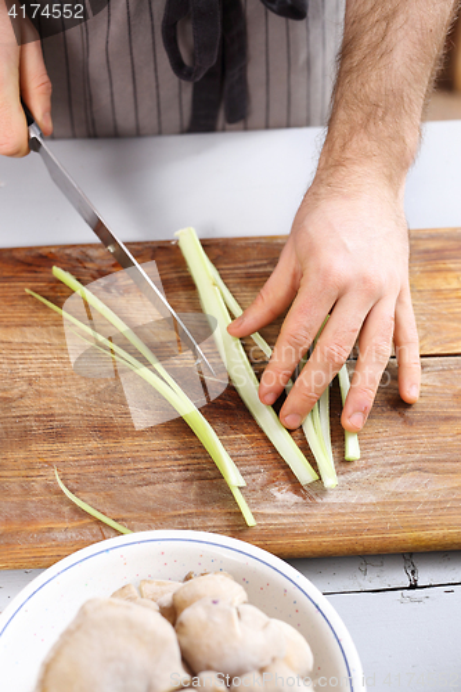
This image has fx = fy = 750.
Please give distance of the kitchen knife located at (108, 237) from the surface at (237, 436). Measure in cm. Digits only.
16.8
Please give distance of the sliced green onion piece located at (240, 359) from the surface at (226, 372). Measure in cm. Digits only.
1.3
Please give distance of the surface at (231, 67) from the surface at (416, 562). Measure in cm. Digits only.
44.3
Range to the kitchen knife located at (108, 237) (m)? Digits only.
0.512
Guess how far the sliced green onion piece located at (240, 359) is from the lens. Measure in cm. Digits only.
48.4
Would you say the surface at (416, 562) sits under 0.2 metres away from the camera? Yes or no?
no
